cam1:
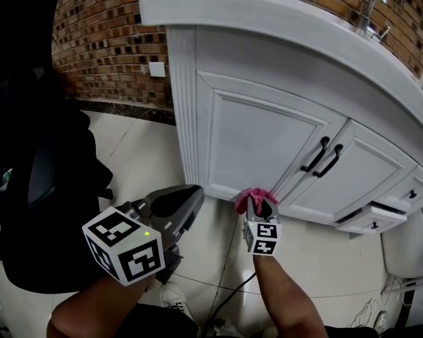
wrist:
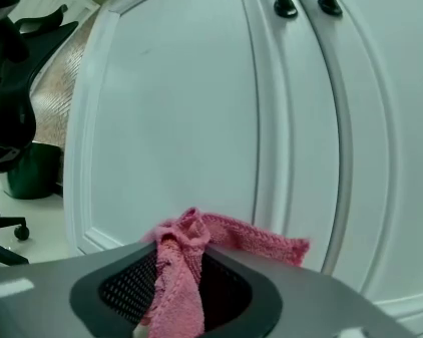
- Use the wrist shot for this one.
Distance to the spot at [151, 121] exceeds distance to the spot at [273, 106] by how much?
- roughly 3.2 centimeters
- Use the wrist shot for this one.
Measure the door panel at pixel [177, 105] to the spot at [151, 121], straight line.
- roughly 2.9 centimeters
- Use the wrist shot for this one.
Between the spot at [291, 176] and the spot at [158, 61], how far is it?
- roughly 15.3 centimeters
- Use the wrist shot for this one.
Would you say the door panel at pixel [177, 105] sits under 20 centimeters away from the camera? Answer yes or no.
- yes
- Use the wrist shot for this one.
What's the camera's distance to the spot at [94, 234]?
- roughly 15.1 centimeters
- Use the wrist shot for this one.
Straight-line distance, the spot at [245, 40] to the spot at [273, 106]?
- roughly 6.1 centimeters
